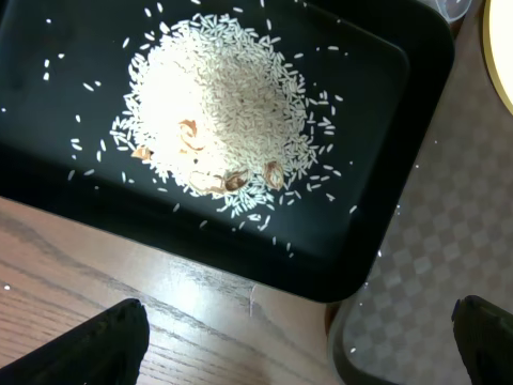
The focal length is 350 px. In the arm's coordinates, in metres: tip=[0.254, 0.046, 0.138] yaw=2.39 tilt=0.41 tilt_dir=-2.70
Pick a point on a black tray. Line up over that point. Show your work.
Black tray: pixel (12, 156)
Spot straight below the gripper: (264, 225)
Gap right in the picture ≈ -0.157 m
Gap up in the picture ≈ 0.046 m
Picture right, in the arm's axes = (cos(yaw), sin(yaw)) = (cos(2.39), sin(2.39)) = (-0.731, 0.683)
Picture up, in the arm's axes = (-sin(yaw), cos(yaw)) = (-0.683, -0.731)
Move = gap right × picture right + gap up × picture up = -0.157 × (-0.731, 0.683) + 0.046 × (-0.683, -0.731) = (0.083, -0.141) m
New position = tip + move = (0.254, 0.046) + (0.083, -0.141) = (0.337, -0.095) m
Distance to move = √(0.083² + (-0.141)²) = 0.164 m
Already lined up (within 0.02 m)? 0.164 ≥ 0.02, so no
